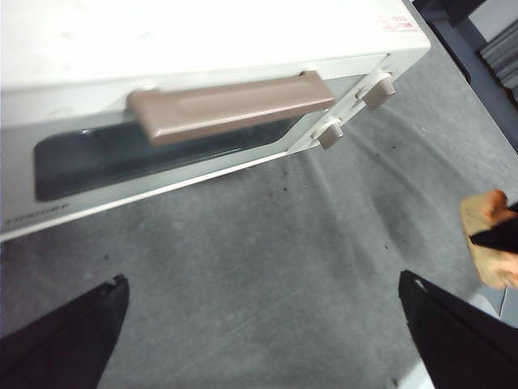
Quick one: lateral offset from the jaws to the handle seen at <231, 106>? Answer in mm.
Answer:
Left 20 mm.
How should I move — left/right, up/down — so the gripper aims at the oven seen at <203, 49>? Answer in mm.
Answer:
Left 34 mm, up 75 mm.
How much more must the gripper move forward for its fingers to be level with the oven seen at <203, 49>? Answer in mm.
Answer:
106 mm.
